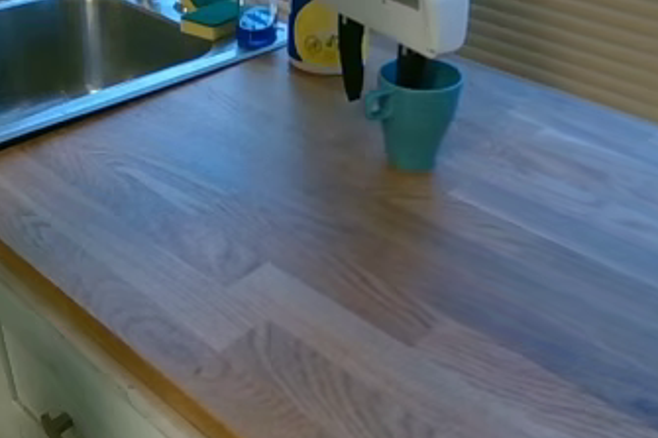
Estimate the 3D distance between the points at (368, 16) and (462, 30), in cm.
10.7
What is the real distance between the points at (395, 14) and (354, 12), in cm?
6.6
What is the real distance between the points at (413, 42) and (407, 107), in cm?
7.8
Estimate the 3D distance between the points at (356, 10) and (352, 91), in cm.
10.1
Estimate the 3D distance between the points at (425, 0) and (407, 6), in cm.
3.0
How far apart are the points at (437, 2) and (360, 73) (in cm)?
18.4
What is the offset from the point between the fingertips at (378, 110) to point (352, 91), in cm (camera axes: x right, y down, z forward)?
-2.5, -2.4, 2.1
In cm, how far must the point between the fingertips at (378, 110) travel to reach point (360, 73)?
4.8
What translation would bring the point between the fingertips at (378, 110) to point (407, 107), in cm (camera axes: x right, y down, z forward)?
2.2, 0.1, -5.5
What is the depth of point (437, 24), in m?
0.673
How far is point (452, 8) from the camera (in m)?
0.674
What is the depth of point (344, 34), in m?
0.817
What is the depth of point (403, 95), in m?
0.759
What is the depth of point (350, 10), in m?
0.783
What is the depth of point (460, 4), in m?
0.678
